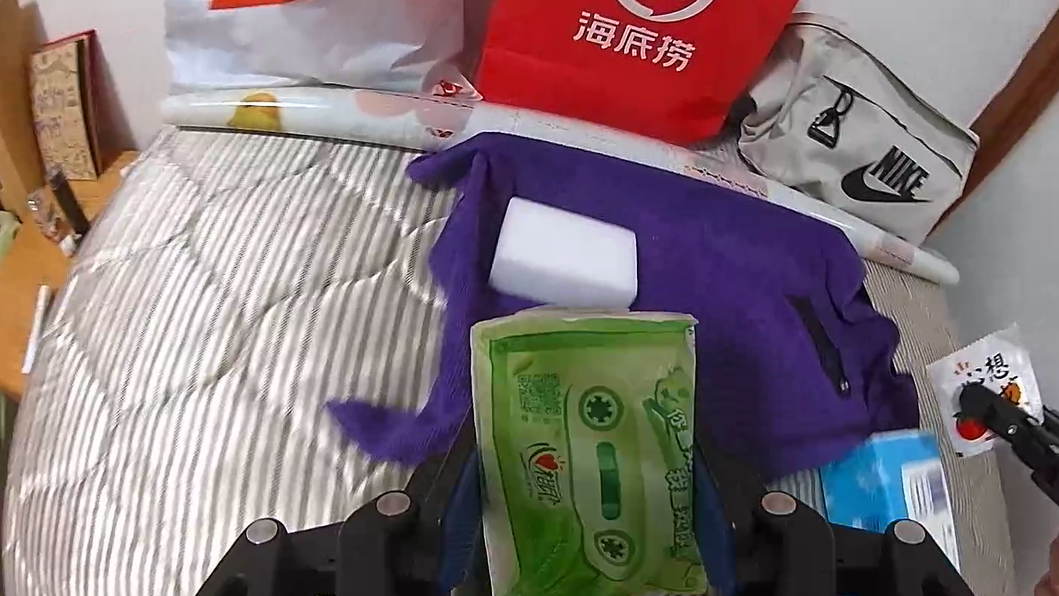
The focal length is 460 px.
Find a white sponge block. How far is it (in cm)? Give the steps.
Location: (567, 267)
Opposite edges: (497, 243), (637, 281)
Apparent size = √((637 − 497)² + (281 − 243)²) = 145 px
Real size ≈ 8.1 cm
Depth = focal length × real size ÷ apparent size = 460 × 8.1 ÷ 145 = 25.7 cm
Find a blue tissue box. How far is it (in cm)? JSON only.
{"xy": [889, 483], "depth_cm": 21.1}
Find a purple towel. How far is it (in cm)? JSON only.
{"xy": [742, 305], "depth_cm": 32.3}
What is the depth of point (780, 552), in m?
0.07
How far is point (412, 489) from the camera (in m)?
0.08
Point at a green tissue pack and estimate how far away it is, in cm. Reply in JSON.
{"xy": [592, 452], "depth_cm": 9.4}
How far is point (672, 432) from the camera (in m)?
0.10
